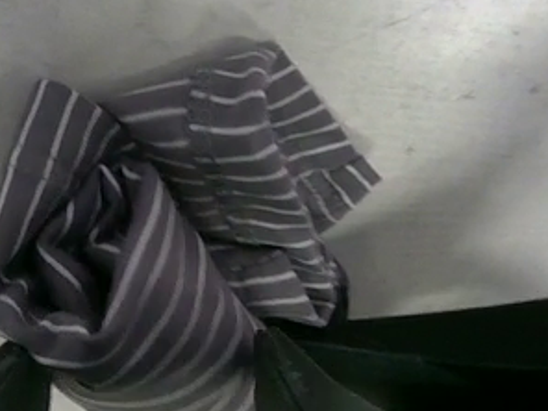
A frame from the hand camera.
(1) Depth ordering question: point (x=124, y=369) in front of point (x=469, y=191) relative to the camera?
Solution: Yes
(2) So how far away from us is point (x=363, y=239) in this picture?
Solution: 225 mm
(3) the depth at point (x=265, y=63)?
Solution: 158 mm
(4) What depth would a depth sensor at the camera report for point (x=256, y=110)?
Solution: 152 mm
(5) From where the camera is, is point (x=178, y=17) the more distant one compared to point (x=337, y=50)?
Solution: No
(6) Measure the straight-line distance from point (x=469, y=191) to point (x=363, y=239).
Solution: 37 mm
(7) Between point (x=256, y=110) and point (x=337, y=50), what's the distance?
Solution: 30 mm
